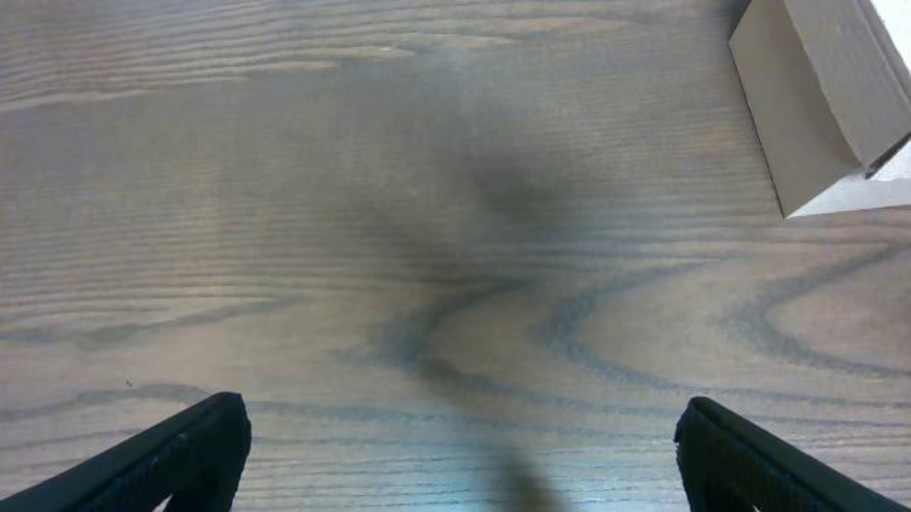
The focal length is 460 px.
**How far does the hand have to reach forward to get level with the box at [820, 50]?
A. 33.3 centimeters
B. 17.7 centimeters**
B. 17.7 centimeters

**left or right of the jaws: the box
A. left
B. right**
B. right

